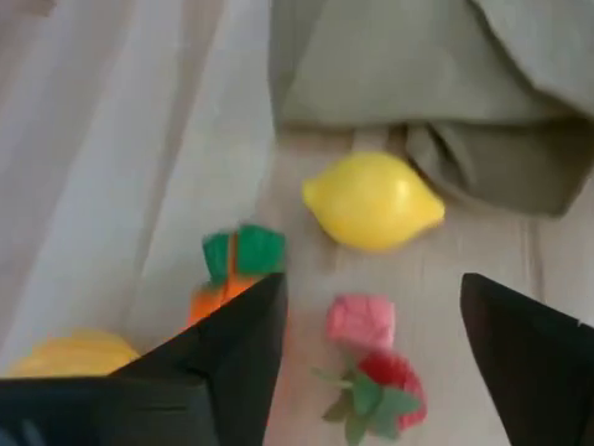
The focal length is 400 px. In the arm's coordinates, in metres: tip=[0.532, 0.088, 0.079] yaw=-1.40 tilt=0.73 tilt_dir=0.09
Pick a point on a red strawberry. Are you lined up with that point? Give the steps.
Red strawberry: at (380, 378)
Spot straight below the gripper: (362, 320)
Error right in the image ~ 0.006 m
Error up in the image ~ -0.022 m
Image right, in the arm's axes = (cos(yaw), sin(yaw)) = (cos(-1.40), sin(-1.40)) = (0.170, -0.985)
Image up, in the arm's axes = (-sin(yaw), cos(yaw)) = (0.985, 0.170)
Move = error right * image right + error up * image up = 0.006 * (0.170, -0.985) + (-0.022) * (0.985, 0.170) = (-0.021, -0.010) m
Goal = tip + move = (0.532, 0.088) + (-0.021, -0.010) = (0.511, 0.078) m
Distance to move = sqrt((-0.021)**2 + (-0.010)**2) = 0.023 m
Lined up (within 0.02 m)? 0.023 >= 0.02, so no
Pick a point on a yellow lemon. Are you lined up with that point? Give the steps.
Yellow lemon: at (371, 201)
Spot straight below the gripper: (362, 320)
Error right in the image ~ 0.003 m
Error up in the image ~ 0.044 m
Image right, in the arm's axes = (cos(yaw), sin(yaw)) = (cos(-1.40), sin(-1.40)) = (0.170, -0.985)
Image up, in the arm's axes = (-sin(yaw), cos(yaw)) = (0.985, 0.170)
Move = error right * image right + error up * image up = 0.003 * (0.170, -0.985) + 0.044 * (0.985, 0.170) = (0.044, 0.005) m
Goal = tip + move = (0.532, 0.088) + (0.044, 0.005) = (0.576, 0.093) m
Distance to move = sqrt(0.044**2 + 0.005**2) = 0.044 m
Lined up (within 0.02 m)? 0.044 >= 0.02, so no
